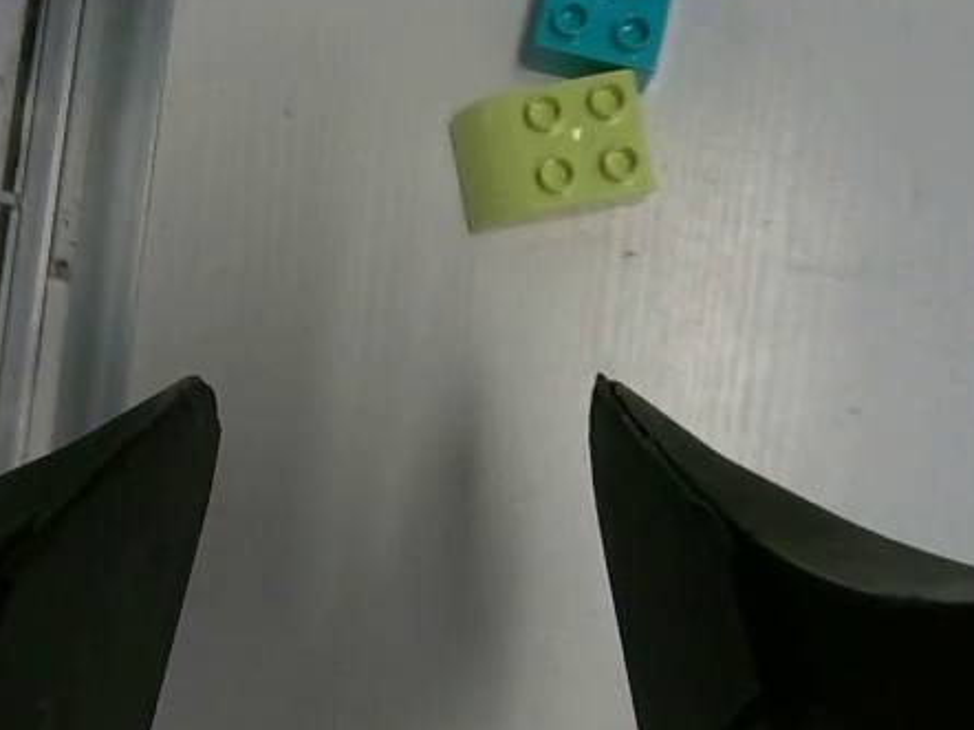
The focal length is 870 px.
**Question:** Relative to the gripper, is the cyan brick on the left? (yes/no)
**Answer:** No

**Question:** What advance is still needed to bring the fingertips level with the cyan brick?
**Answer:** About 11.5 centimeters

